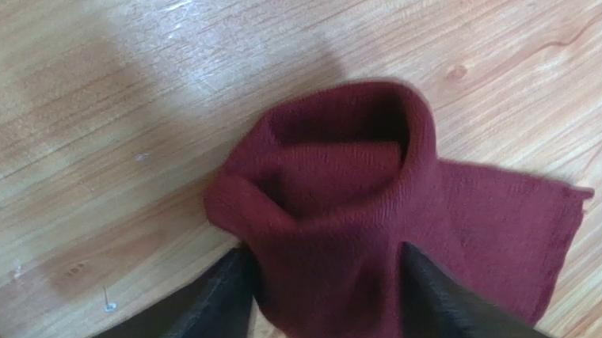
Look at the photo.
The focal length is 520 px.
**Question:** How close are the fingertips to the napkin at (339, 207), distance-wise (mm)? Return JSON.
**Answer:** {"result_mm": 18}

